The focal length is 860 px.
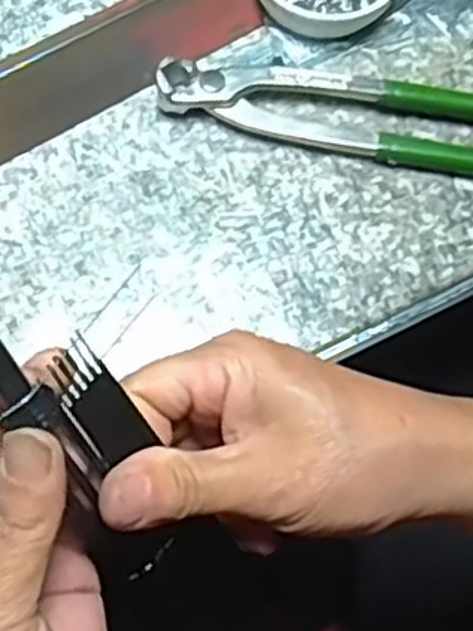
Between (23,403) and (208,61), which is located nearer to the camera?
(23,403)

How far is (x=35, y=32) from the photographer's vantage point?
1.325 ft

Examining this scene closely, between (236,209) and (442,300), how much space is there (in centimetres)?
9.7

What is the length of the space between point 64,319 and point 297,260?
0.336 feet

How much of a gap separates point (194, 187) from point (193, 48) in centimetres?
7.3

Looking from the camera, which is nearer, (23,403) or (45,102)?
(23,403)

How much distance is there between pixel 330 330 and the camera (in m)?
0.362

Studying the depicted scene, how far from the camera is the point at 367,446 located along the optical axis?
10.92 inches

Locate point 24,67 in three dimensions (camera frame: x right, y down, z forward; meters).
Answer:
(-0.095, -0.111, 0.371)

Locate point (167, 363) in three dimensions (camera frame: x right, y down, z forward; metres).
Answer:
(-0.023, 0.015, 0.291)

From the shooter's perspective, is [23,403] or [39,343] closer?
[23,403]

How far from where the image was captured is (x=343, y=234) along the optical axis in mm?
379

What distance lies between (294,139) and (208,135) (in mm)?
40

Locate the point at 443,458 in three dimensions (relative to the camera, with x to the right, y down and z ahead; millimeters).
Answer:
(65, 44, 284)

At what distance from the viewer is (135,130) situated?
0.388 m

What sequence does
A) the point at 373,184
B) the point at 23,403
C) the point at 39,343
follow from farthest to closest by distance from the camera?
the point at 373,184, the point at 39,343, the point at 23,403

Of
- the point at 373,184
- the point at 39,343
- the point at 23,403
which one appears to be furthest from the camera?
the point at 373,184

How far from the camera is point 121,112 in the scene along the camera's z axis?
1.285ft

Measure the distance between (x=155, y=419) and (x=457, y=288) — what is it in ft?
0.510

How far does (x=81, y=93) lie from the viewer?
38.5cm

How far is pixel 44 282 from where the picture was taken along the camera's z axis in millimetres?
359

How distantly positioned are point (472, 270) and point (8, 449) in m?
0.224

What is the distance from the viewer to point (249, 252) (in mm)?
372
